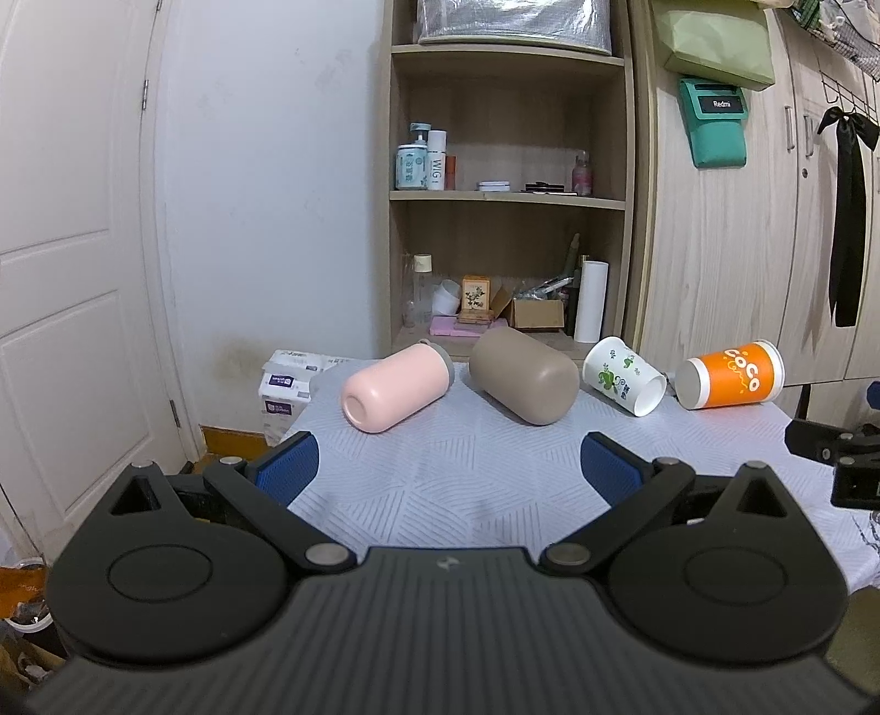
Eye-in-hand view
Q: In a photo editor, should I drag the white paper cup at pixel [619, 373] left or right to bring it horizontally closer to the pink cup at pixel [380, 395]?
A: Left
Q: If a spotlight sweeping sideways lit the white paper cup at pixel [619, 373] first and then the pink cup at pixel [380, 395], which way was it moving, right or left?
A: Left
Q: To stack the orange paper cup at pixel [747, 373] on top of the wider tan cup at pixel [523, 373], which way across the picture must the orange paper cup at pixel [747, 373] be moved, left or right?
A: Left
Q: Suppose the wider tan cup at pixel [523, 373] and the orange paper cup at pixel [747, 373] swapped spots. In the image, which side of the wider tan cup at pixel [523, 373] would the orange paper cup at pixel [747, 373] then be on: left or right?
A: Left
